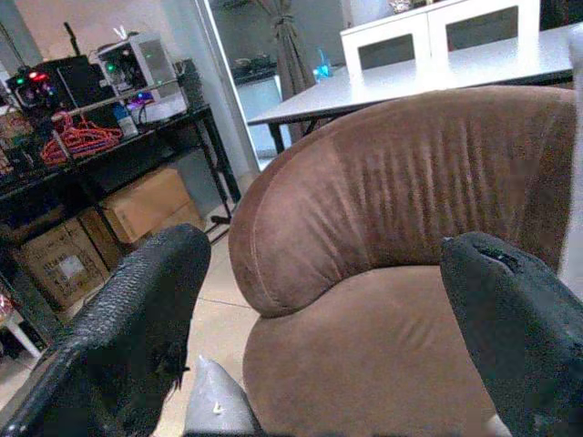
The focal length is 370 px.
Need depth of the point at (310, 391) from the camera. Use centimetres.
64.4 cm
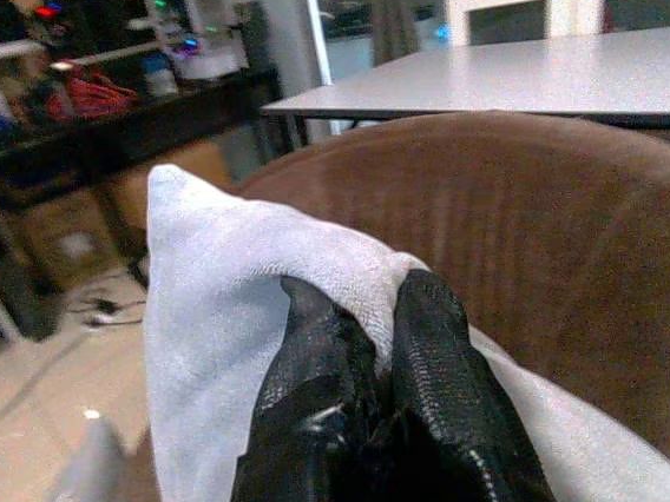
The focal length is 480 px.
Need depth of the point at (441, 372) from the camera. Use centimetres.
6.4 cm
